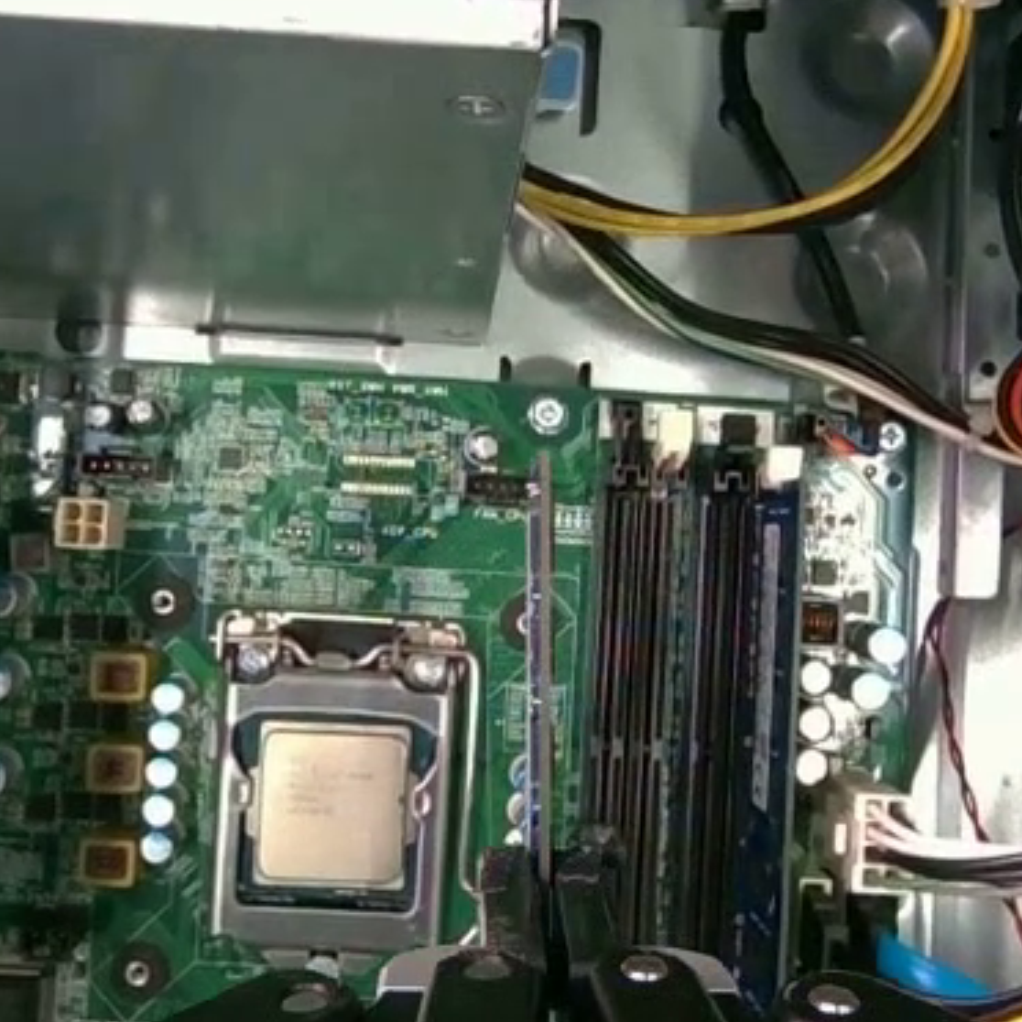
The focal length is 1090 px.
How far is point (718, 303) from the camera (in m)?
0.241
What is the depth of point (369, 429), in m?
0.227
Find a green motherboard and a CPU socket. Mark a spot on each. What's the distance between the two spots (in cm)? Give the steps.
Green motherboard: pixel (166, 696), depth: about 21.5 cm
CPU socket: pixel (344, 820), depth: about 21.7 cm
Gap across the image: about 4.3 cm
Depth gap = 21.7 - 21.5 = 0.2 cm
Distance = sqrt(gap across the image^2 + depth gap^2) = sqrt(4.3^2 + 0.2^2) = 4.3 cm
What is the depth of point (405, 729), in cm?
21.9
